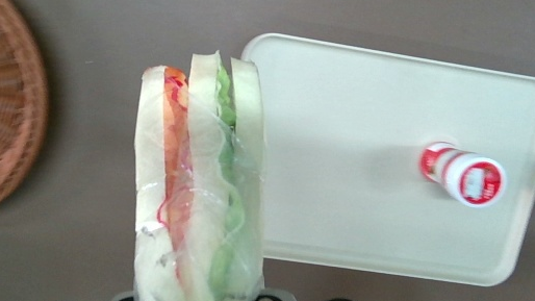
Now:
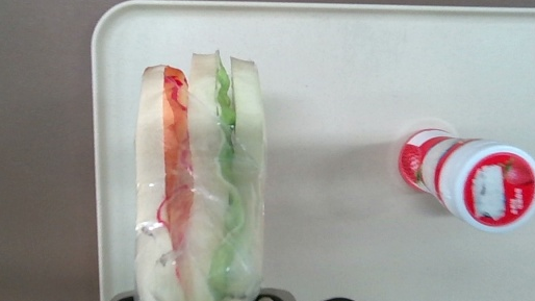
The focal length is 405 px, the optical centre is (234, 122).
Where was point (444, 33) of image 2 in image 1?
[463, 82]
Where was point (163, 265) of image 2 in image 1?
moved
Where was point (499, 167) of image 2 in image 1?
[482, 170]
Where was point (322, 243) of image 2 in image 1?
[361, 204]
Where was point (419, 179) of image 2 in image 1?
[432, 172]
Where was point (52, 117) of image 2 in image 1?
hidden
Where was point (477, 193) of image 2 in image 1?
[467, 183]
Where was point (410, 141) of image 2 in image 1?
[429, 147]
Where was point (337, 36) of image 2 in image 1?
[394, 74]
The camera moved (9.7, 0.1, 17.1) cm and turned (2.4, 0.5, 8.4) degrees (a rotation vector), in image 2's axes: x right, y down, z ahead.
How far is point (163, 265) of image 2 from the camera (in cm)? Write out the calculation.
Match in image 1: it moved, so can't triangulate
Depth by eye ≈ 10.8 cm
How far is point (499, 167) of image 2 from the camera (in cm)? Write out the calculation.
Match in image 1: (482, 170)
Lens distortion: small
With the camera's turn undone = (482, 170) rotated by (-2.4, -0.5, -8.4) degrees = (484, 150)
Disparity in y = 150 − 167 = -17 px
Pixels from centre = 150 − 122 = 28 px
Depth = (focal length × move down − pixels from centre × move ahead) / disparity = (405 × 0.1 − 28 × 17.1) / (-17) = (40.5 − 478.8) / (-17) = -438.3 / (-17) = 25.8 cm
